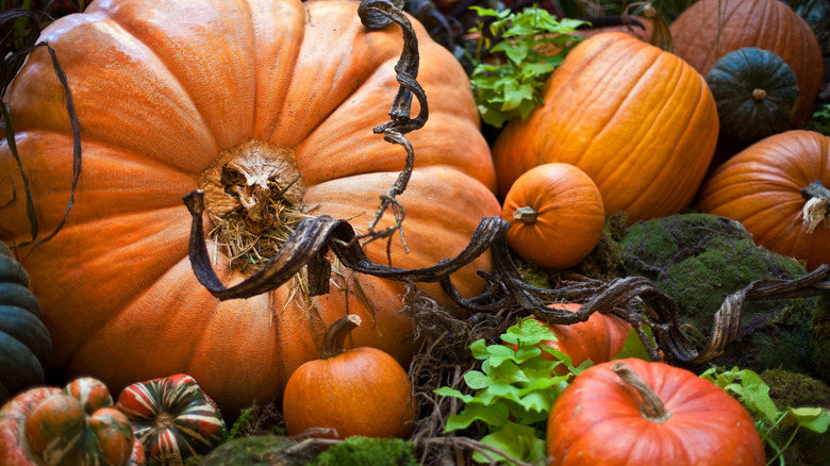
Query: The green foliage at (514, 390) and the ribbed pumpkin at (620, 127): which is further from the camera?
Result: The ribbed pumpkin
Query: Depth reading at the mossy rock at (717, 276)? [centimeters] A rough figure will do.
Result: 97 centimetres
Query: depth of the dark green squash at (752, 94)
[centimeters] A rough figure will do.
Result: 118 centimetres
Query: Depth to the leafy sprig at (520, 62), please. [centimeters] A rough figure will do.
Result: 115 centimetres
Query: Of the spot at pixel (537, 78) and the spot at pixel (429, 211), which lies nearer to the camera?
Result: The spot at pixel (429, 211)
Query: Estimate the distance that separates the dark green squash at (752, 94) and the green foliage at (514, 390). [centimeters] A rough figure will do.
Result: 72 centimetres
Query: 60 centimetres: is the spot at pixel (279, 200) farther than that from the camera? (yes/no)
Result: Yes
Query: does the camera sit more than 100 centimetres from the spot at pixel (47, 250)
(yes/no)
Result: No
